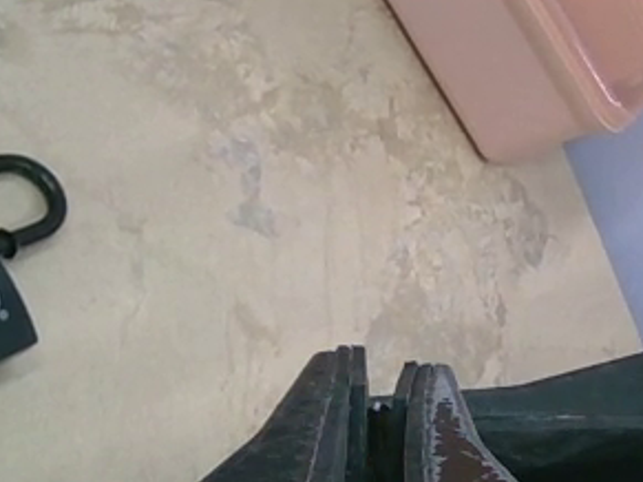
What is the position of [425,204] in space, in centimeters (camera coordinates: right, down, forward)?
(6.9, -2.4, 62.0)

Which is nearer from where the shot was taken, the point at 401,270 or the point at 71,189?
the point at 71,189

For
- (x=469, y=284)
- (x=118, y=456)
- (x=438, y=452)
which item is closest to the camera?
(x=438, y=452)

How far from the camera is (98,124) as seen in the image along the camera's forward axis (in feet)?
1.539

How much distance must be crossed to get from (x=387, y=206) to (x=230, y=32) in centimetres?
14.2

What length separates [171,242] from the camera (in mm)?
475

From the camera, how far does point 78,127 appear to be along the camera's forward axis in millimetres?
461

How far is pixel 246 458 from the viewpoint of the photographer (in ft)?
0.330

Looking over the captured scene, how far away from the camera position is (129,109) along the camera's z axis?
48.4 cm

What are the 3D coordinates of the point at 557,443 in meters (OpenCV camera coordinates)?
(0.046, 0.039, 0.181)

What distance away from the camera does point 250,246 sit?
510 mm

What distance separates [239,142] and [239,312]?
9.8 cm

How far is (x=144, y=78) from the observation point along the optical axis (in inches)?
19.60

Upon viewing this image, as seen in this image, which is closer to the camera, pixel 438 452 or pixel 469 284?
pixel 438 452

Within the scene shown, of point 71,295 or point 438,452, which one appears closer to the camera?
point 438,452

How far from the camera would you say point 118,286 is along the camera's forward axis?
1.469 ft

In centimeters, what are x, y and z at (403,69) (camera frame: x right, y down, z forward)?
(5.8, -11.8, 65.3)

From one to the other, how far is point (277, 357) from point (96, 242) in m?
0.110

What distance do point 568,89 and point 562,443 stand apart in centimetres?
45.1

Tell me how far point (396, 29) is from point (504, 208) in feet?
0.492

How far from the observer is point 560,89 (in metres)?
0.601

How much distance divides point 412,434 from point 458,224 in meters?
0.539

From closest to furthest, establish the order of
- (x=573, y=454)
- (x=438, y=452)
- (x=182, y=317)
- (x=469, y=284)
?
(x=438, y=452)
(x=573, y=454)
(x=182, y=317)
(x=469, y=284)
